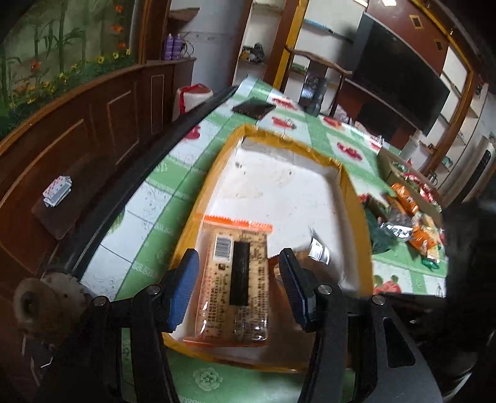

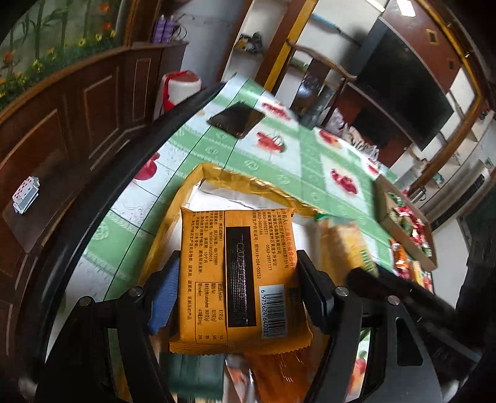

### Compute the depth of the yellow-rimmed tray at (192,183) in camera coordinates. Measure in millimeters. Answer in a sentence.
It's 190 mm away.

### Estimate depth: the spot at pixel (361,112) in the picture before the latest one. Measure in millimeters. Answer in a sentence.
The spot at pixel (361,112) in the picture before the latest one sits about 1349 mm away.

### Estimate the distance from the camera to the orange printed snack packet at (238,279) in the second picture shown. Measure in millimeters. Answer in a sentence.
It's about 95 mm away.

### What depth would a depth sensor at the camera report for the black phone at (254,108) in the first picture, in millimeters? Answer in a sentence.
I'd say 454 mm.

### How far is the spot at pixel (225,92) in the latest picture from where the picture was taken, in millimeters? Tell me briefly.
About 443 mm.

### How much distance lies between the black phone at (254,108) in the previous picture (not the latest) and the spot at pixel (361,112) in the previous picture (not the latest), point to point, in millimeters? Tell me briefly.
1528 mm

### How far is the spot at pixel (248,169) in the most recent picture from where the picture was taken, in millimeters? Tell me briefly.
Looks like 296 mm.

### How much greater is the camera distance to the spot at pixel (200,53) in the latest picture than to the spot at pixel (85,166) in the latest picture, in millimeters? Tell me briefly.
313 mm more distance.

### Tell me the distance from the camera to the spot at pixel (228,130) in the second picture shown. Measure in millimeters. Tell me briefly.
Roughly 339 mm from the viewpoint.

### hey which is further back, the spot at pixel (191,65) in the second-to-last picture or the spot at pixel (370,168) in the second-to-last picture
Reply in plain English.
The spot at pixel (191,65) in the second-to-last picture, I'd say.

